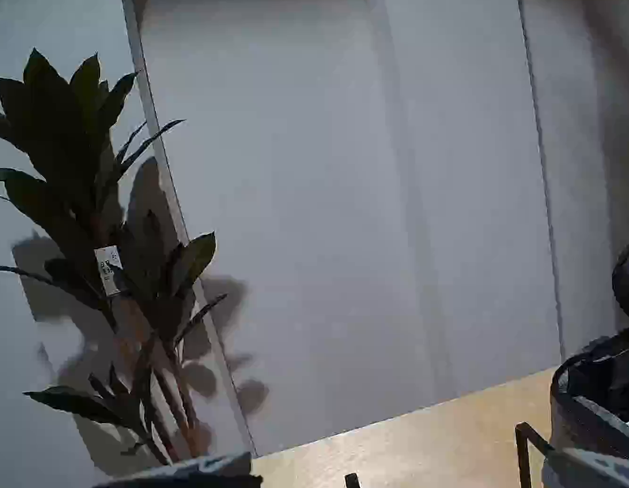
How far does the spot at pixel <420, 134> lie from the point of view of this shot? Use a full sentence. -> Looking through the camera, the spot at pixel <420, 134> is about 1.58 m away.
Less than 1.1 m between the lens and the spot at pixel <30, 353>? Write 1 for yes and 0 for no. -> 0
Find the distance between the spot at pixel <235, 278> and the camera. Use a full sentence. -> By my estimate, the spot at pixel <235, 278> is 1.72 m from the camera.
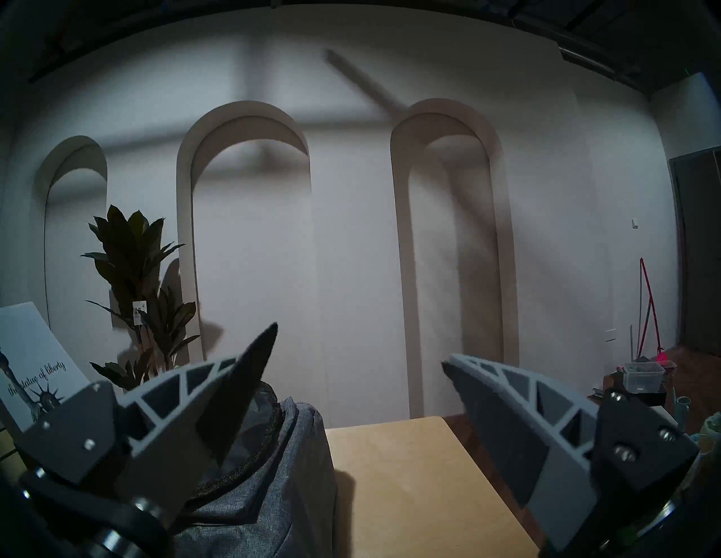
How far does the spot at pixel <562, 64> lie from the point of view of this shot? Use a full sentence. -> Looking through the camera, the spot at pixel <562, 64> is about 1.79 m away.
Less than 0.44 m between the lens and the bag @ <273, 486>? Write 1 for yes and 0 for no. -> 1
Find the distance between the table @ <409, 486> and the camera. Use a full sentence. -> By my estimate, the table @ <409, 486> is 0.40 m from the camera.
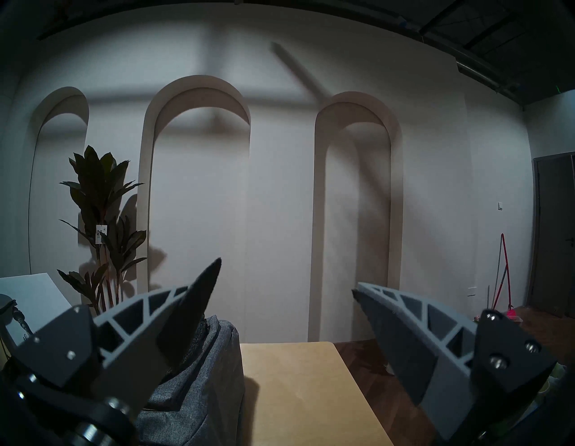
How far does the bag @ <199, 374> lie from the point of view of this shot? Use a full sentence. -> Looking through the camera, the bag @ <199, 374> is about 0.24 m away.
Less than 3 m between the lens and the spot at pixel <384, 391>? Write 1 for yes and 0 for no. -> 1
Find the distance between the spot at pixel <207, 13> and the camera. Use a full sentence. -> By my estimate, the spot at pixel <207, 13> is 1.52 m from the camera.
